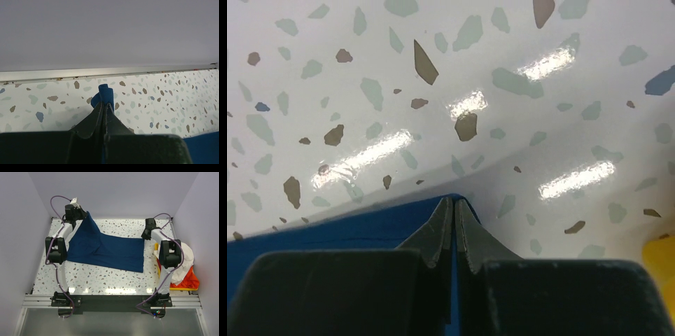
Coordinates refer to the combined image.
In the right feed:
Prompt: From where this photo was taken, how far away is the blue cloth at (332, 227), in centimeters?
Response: Roughly 19.9 cm from the viewpoint.

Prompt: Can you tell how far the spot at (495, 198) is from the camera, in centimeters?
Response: Roughly 18.1 cm.

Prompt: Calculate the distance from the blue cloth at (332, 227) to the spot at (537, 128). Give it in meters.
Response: It comes to 0.158 m.

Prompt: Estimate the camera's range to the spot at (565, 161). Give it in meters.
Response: 0.168 m.

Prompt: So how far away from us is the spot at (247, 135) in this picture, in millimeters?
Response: The camera is 199 mm from the spot at (247, 135).

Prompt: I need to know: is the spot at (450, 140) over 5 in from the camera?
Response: Yes.

